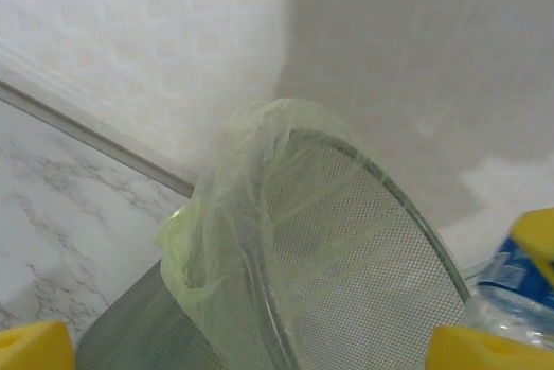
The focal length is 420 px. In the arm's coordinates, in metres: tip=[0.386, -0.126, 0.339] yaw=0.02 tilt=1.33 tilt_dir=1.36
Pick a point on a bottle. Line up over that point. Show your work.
Bottle: at (514, 304)
Going straight down, the gripper lands: below the image
Offset right in the image ≈ 0.170 m
Offset up in the image ≈ 0.069 m
Image right, in the arm's axes = (cos(yaw), sin(yaw)) = (cos(0.02), sin(0.02)) = (1.000, 0.020)
Image up, in the arm's axes = (-sin(yaw), cos(yaw)) = (-0.020, 1.000)
Move = offset right × image right + offset up × image up = 0.170 × (1.000, 0.020) + 0.069 × (-0.020, 1.000) = (0.169, 0.072) m
Target = tip + move = (0.386, -0.126) + (0.169, 0.072) = (0.555, -0.054) m
Length of the move = √(0.169² + 0.072²) = 0.184 m
Lined up before the move (within 0.02 m)? 0.184 ≥ 0.02, so no
